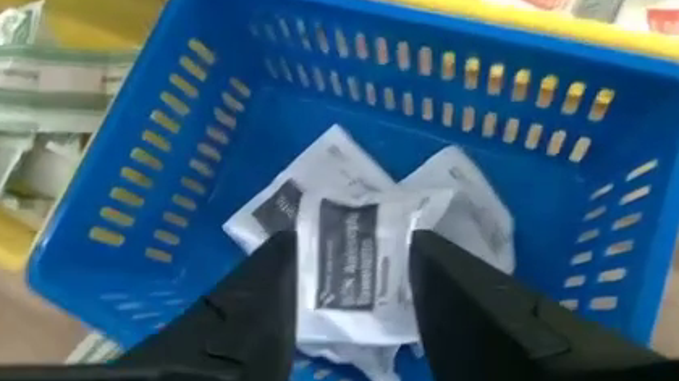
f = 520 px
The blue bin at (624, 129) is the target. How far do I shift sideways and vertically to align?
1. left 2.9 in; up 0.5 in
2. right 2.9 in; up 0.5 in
2
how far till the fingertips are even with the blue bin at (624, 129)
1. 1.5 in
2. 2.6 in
1
